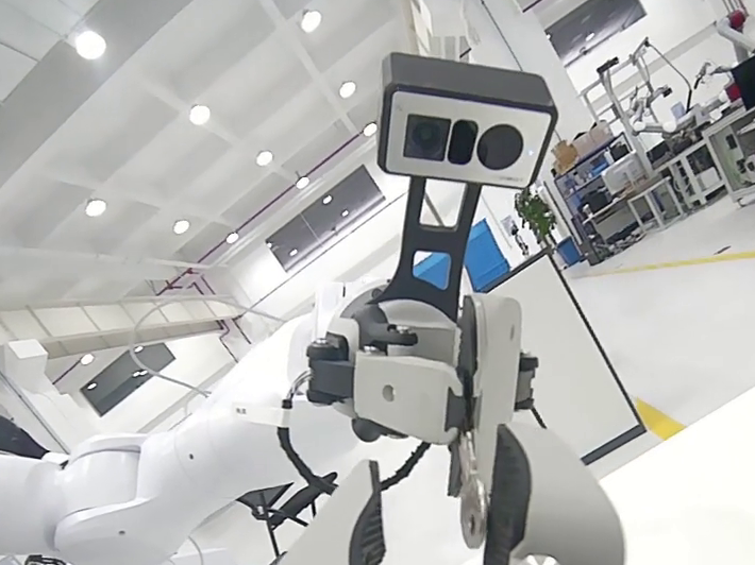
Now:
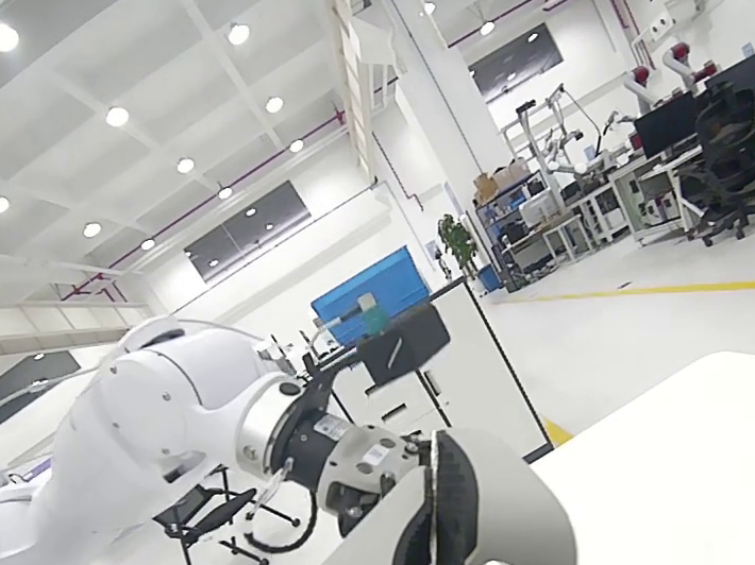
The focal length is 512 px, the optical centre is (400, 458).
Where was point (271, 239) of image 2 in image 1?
[347, 225]
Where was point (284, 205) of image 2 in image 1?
[359, 190]
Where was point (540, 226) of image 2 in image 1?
[625, 192]
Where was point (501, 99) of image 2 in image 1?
[580, 60]
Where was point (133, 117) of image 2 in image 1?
[214, 114]
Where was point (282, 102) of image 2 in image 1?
[354, 86]
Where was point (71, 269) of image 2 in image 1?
[164, 265]
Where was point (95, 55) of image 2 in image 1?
[175, 56]
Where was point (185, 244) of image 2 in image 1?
[266, 236]
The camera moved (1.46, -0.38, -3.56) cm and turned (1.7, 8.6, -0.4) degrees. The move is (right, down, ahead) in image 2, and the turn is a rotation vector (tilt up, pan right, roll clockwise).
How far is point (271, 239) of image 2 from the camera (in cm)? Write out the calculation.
Same point in image 1: (347, 225)
Lens distortion: small
With the camera's turn undone = (347, 225) rotated by (-1.7, -8.6, 0.4) degrees = (270, 237)
Parallax in y = 237 - 239 = -2 px, too small to triangulate
Depth: about 670.2 cm
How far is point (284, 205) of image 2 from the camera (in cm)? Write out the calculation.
Same point in image 1: (359, 190)
Lens distortion: small
With the camera's turn undone = (359, 190) rotated by (-1.7, -8.6, 0.4) degrees = (283, 203)
Parallax in y = 203 - 205 = -2 px, too small to triangulate
Depth: about 661.8 cm
